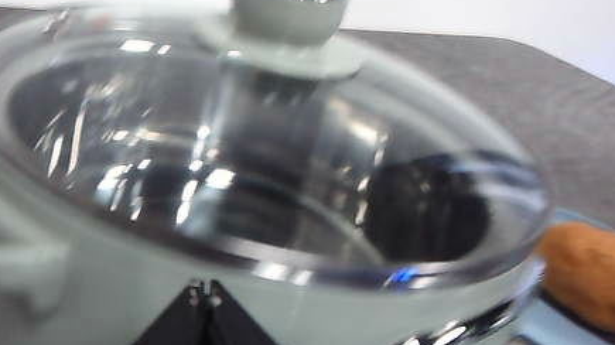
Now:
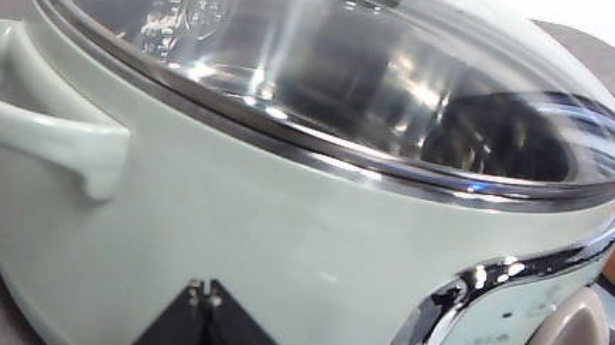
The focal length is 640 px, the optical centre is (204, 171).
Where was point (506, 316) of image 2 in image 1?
out of view
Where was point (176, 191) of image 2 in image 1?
[116, 301]
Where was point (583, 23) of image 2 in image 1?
[520, 34]
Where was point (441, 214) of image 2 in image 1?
[361, 301]
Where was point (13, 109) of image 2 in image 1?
out of view
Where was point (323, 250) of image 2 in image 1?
out of view
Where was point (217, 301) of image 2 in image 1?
on the gripper
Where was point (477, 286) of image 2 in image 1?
out of view
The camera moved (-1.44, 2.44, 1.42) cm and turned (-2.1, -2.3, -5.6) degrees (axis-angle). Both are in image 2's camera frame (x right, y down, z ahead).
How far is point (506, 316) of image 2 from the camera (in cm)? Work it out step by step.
Match in image 1: out of view, so can't triangulate
Depth ≈ 19.7 cm
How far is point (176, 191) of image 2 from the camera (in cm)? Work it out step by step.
Match in image 1: (116, 301)
Lens distortion: small
With the camera's turn undone = (116, 301) rotated by (2.1, 2.3, 5.6) degrees = (132, 268)
Parallax in y = 268 - 191 = 77 px
Pixels from centre = 268 - 171 = 97 px
Depth = (focal length × move down - pixels from centre × move ahead) / parallax = (640 × 2.44 - 97 × 1.42) / 77 = (1561.6 - 137.74) / 77 = 1423.86 / 77 = 18.5 cm
